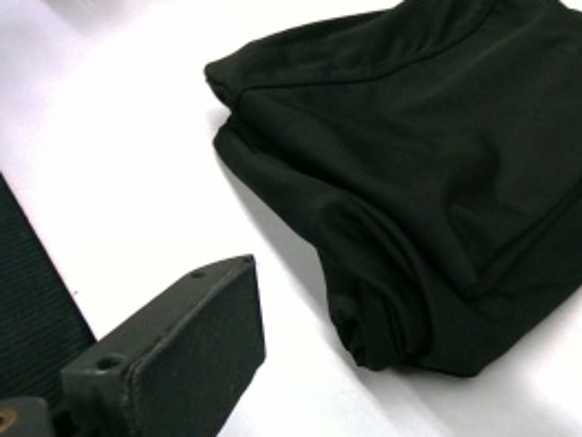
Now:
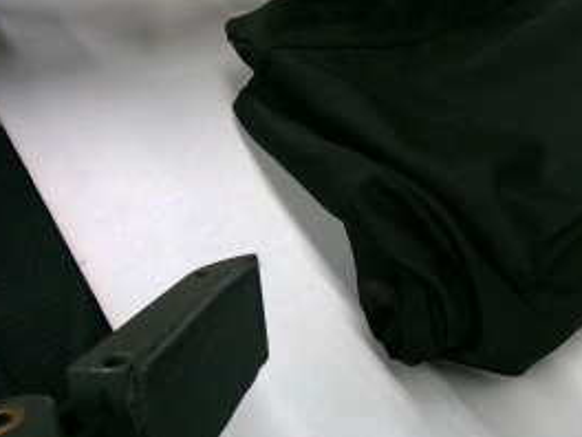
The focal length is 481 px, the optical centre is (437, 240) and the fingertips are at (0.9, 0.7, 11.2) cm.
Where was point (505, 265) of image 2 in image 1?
[454, 277]
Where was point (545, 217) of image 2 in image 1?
[493, 231]
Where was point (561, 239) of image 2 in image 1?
[509, 250]
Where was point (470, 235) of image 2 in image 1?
[423, 251]
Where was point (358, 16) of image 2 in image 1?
[326, 55]
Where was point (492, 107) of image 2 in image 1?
[449, 132]
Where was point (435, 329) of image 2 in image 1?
[394, 338]
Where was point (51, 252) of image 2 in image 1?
[46, 286]
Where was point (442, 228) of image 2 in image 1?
[398, 246]
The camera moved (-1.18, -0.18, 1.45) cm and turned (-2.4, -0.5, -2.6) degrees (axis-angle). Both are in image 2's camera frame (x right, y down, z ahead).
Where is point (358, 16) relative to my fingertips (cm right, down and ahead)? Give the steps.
Same point in image 1: (326, 55)
Lens distortion: small
Without the rotation = (326, 55) rotated by (2.4, 0.5, 2.6) degrees = (338, 27)
Parallax in x = 338 − 358 = -20 px
Pixels from centre = 338 − 437 = -99 px
Depth = (focal length × move right − pixels from centre × move ahead) / parallax = (481 × (-1.18) − (-99) × 1.45) / (-20) = (-567.58 − (-143.55)) / (-20) = -424.03 / (-20) = 21.2 cm
Right of the camera = (x − centre x) × depth / focal length = (358 − 437) × 21.2 / 481 = -3.5 cm
Down from the camera = (y − centre y) × depth / focal length = (16 − 240) × 21.2 / 481 = -9.9 cm
From the fingertips = (right, down, depth) − fingertips = (-3.5, -9.9, 21.2) − (0.9, 0.7, 11.2) = (-4.4, -10.6, 10.0) cm
Is that point where the fingertips would close? no
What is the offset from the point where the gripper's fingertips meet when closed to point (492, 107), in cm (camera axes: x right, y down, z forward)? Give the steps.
Same point in image 1: (449, 132)
Lens distortion: small
Without the rotation = (449, 132) rotated by (2.4, 0.5, 2.6) degrees = (459, 111)
Parallax in x = 459 − 492 = -33 px
Pixels from centre = 459 − 437 = 22 px
Depth = (focal length × move right − pixels from centre × move ahead) / parallax = (481 × (-1.18) − 22 × 1.45) / (-33) = (-567.58 − 31.9) / (-33) = -599.48 / (-33) = 18.2 cm
Right of the camera = (x − centre x) × depth / focal length = (492 − 437) × 18.2 / 481 = 2.1 cm
Down from the camera = (y − centre y) × depth / focal length = (107 − 240) × 18.2 / 481 = -5.0 cm
From the fingertips = (right, down, depth) − fingertips = (2.1, -5.0, 18.2) − (0.9, 0.7, 11.2) = (1.2, -5.7, 7.0) cm
Is that point where the fingertips would close? no
